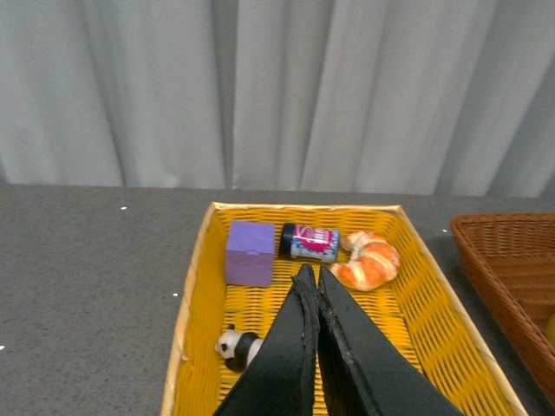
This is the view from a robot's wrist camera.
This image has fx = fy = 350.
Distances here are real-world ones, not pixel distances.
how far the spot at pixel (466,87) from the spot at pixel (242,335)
521 mm
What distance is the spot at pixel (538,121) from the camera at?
608 mm
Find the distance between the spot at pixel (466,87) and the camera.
559 mm
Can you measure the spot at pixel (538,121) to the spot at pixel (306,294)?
720 mm
